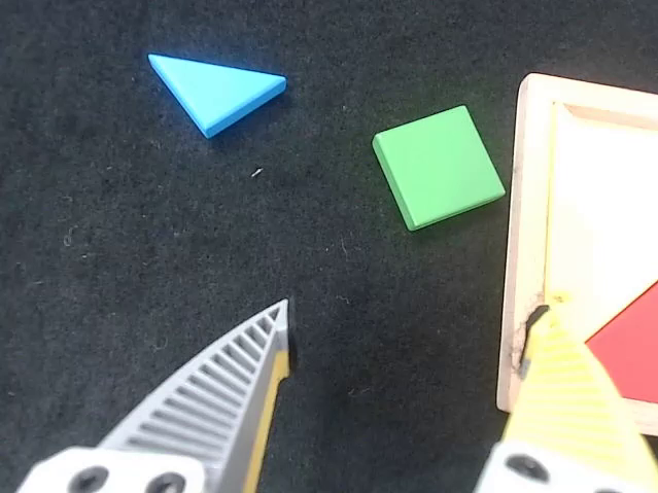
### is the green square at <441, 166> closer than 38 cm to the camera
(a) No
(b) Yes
b

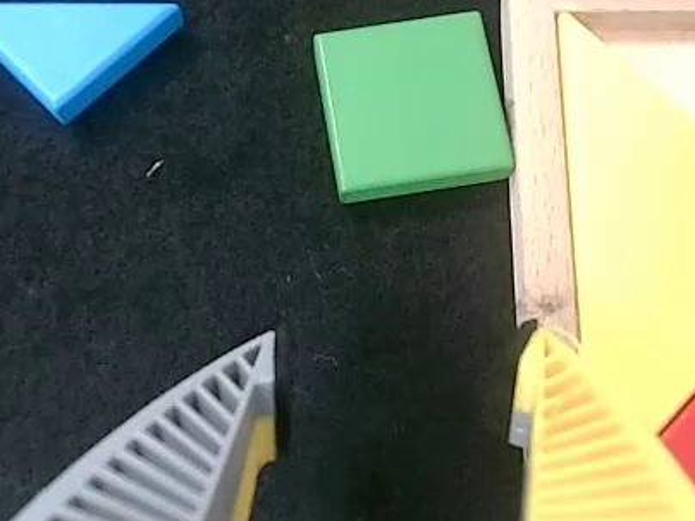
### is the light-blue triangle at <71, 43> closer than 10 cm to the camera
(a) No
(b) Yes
a

